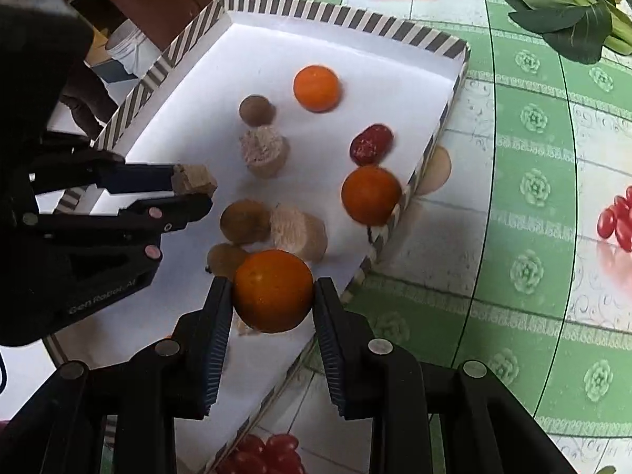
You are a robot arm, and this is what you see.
Sliding the brown fruit at [245, 222] toward the red date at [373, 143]? Push it right or left, as the camera sees it?
right
Cutting a taut straight cable from the camera to each object, which object, the orange fruit at [274, 283] or the brown fruit at [245, 222], gets the shorter cable?
the orange fruit
If the picture were gradually cropped from its right side, which of the red date or the orange fruit at [274, 283] would survive longer?
the orange fruit
